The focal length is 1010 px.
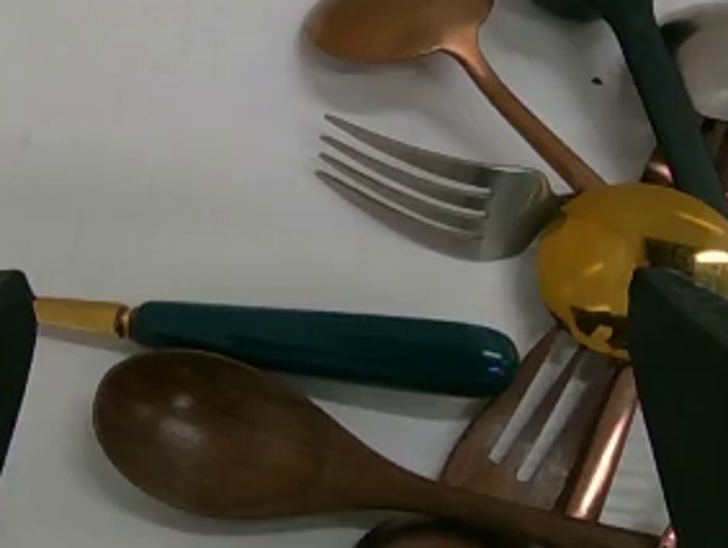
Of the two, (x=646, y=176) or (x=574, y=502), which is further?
(x=646, y=176)

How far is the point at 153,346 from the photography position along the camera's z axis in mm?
222

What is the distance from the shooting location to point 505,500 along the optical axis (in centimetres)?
20.4

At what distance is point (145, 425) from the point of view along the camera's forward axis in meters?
0.203

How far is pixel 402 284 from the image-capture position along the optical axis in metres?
0.233

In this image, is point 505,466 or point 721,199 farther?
point 721,199

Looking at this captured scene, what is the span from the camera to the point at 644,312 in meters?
0.144

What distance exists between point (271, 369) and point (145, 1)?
11.3 cm

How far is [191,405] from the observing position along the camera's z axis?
0.206 metres

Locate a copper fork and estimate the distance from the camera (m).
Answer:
(551, 412), 0.217 m

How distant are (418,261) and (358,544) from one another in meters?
0.066

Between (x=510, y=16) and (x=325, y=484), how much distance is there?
0.139 metres

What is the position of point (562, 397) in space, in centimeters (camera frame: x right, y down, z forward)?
(4.2, 2.6, 21.8)

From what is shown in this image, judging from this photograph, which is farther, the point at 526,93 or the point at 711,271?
the point at 526,93

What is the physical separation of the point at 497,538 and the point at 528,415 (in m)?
0.027

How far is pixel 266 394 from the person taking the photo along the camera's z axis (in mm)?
210

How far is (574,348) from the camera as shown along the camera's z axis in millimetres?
223

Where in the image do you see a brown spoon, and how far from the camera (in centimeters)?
(217,438), 20.4 centimeters

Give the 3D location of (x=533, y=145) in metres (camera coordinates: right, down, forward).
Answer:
(0.041, -0.031, 0.243)
